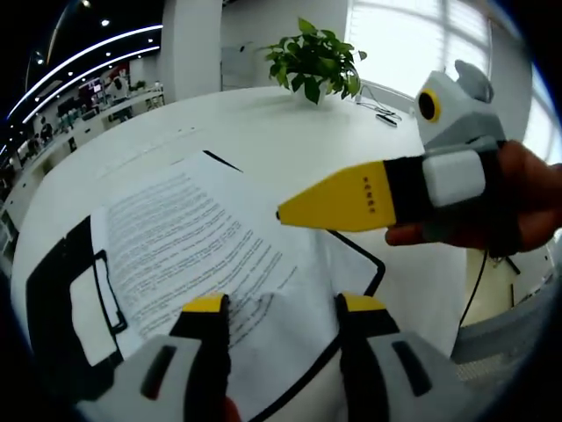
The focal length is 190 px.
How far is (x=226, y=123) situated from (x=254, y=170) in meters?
0.242

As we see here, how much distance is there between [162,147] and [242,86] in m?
3.060

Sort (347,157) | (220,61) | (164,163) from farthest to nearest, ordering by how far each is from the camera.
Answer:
(220,61) > (347,157) > (164,163)

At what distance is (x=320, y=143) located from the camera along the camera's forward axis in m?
0.347

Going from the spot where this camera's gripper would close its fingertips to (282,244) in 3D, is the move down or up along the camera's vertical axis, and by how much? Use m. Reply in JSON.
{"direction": "up", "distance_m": 0.030}

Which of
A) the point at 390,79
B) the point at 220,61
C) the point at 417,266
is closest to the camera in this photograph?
the point at 417,266

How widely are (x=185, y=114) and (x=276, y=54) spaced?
0.414 m

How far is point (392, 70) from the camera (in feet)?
4.433

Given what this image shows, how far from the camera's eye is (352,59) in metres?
0.498

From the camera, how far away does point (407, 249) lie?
17.3 centimetres

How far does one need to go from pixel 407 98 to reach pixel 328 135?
6.342ft

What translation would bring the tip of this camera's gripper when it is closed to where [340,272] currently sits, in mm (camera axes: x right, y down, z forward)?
(42, -10, 23)

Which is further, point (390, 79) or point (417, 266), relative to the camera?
point (390, 79)

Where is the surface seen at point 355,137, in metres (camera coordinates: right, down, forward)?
(0.177, -0.181, 0.407)

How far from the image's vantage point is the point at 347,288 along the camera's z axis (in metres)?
0.127

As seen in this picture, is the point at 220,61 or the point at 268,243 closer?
the point at 268,243

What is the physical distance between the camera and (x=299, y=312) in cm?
11.3

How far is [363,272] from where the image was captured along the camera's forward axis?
0.139 meters

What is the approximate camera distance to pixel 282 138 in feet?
1.153

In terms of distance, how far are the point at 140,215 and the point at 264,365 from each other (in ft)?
0.637

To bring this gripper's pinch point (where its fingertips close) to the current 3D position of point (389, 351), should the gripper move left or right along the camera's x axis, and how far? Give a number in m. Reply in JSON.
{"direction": "right", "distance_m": 0.035}

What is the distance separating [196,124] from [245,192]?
0.348 m

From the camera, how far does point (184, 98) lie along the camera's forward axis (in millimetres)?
1974

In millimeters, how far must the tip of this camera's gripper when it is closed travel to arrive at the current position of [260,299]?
20

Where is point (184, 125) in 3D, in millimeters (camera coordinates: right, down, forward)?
(-267, -232, 412)

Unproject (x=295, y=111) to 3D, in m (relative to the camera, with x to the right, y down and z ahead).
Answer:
(0.039, -0.325, 0.540)

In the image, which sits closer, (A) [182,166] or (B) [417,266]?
(B) [417,266]
